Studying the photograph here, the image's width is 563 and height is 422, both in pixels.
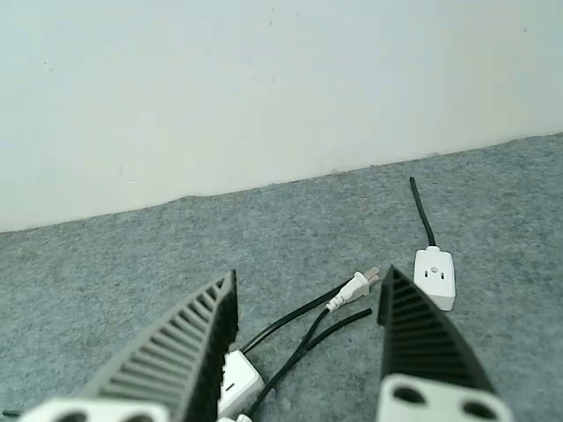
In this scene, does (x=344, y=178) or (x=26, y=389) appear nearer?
(x=26, y=389)

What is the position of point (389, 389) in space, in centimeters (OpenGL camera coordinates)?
(2.0, -3.3, -7.3)

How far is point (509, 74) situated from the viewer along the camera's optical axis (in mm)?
440

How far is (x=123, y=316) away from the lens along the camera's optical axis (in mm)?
355

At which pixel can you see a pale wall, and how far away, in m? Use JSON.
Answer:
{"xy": [264, 79], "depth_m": 0.415}

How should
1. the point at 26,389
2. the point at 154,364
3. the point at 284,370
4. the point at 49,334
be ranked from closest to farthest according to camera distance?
1. the point at 154,364
2. the point at 284,370
3. the point at 26,389
4. the point at 49,334

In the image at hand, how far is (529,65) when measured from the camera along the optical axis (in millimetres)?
436

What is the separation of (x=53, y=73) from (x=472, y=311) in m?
0.436

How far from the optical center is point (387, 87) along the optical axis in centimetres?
43.5

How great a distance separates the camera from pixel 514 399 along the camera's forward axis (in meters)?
0.251

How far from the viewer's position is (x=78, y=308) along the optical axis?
0.371 meters

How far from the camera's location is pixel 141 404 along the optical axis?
7.2 centimetres

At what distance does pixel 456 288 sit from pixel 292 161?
0.234 meters

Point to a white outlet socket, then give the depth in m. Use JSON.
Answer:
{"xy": [435, 277], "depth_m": 0.312}

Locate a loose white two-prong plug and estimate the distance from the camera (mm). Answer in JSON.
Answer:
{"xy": [354, 287], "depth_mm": 319}

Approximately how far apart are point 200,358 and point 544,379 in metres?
0.267

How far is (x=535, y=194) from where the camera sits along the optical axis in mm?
402

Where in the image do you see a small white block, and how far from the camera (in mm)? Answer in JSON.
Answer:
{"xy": [236, 383], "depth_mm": 263}

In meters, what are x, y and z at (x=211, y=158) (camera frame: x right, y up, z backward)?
(-0.080, 0.062, -0.463)

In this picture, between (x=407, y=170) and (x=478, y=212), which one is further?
(x=407, y=170)

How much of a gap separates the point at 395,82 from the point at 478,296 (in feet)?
0.789
